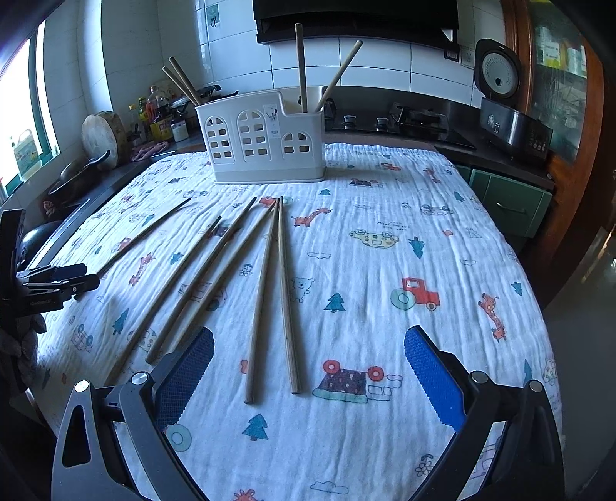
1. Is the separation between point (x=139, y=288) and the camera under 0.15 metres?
Nope.
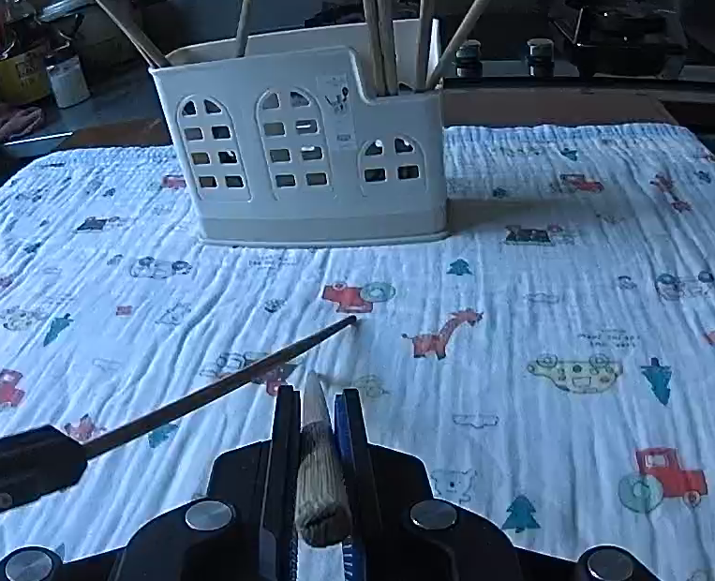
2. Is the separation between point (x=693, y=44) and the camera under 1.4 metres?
Yep.
